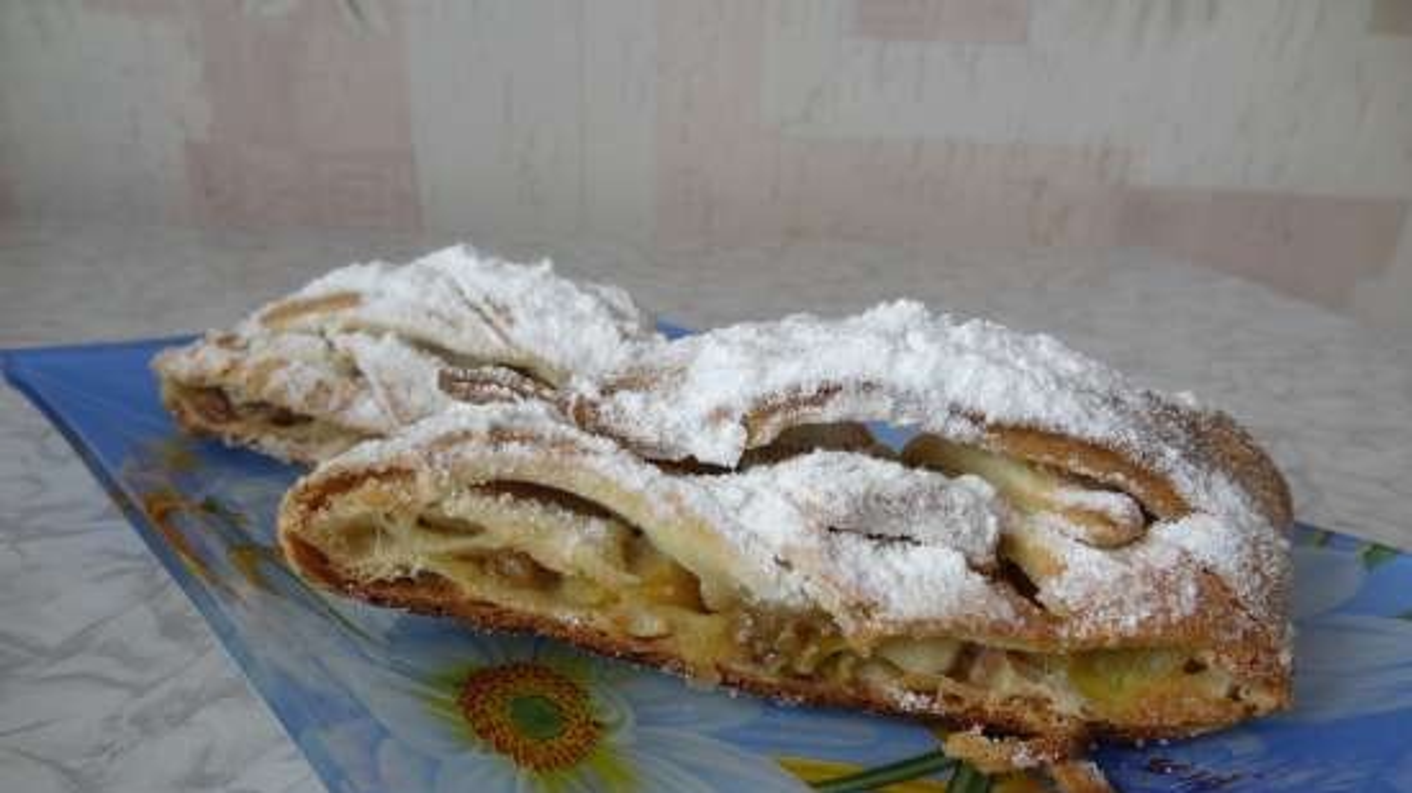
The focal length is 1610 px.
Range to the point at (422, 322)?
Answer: It's about 0.29 m away.
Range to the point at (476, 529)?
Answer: It's about 0.23 m away.
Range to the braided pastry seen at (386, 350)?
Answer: It's about 0.29 m away.
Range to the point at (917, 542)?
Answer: It's about 0.22 m away.
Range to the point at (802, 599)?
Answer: It's about 0.22 m away.
